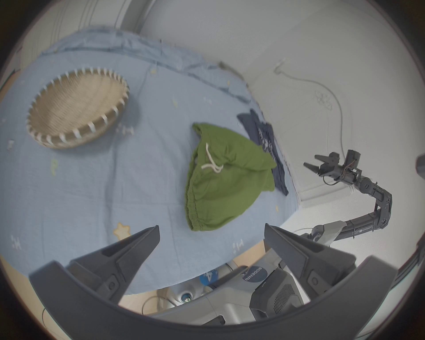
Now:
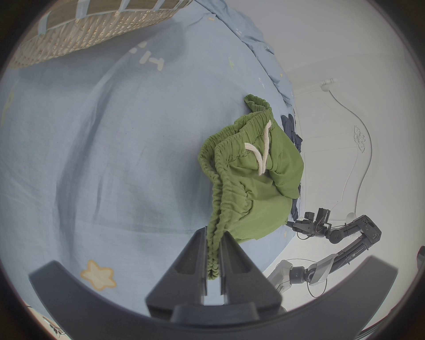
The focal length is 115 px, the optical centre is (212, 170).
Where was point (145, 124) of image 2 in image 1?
[135, 160]
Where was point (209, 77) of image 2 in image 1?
[159, 123]
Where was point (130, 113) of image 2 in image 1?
[127, 158]
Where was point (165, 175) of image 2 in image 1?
[148, 178]
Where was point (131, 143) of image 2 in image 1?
[131, 169]
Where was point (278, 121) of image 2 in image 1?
[233, 122]
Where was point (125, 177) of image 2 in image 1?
[132, 182]
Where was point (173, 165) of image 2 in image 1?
[151, 174]
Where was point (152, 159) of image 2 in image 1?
[141, 173]
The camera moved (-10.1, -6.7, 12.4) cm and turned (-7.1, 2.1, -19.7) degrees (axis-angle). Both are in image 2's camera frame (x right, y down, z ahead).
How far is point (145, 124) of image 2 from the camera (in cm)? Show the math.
Same point in image 1: (135, 160)
Lens distortion: too large to triangulate
Estimated depth ~ 10.0 cm
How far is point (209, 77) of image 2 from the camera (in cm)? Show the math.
Same point in image 1: (159, 123)
Lens distortion: too large to triangulate
Estimated depth ~ 16.4 cm
